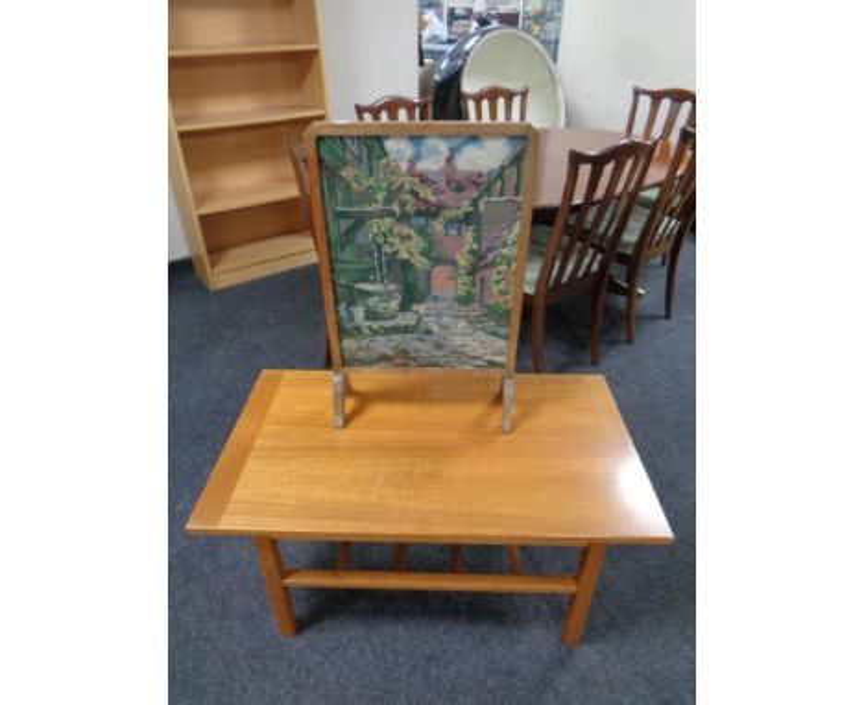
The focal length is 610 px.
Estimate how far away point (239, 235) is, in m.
3.71
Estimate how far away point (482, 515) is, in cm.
143.3
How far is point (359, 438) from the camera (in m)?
1.61
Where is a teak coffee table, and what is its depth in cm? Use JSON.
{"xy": [431, 480], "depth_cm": 150.9}
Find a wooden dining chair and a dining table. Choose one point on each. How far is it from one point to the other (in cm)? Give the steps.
Wooden dining chair: pixel (584, 237), depth ≈ 262.0 cm
Dining table: pixel (558, 174), depth ≈ 260.5 cm
Difference in the image plane ≈ 28.8 cm
Depth difference = 262.0 − 260.5 = 1.5 cm
Total distance = √(difference in the image plane² + depth difference²) = √(28.8² + 1.5²) = 28.8 cm
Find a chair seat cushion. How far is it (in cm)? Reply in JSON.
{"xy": [541, 253], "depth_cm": 265.8}
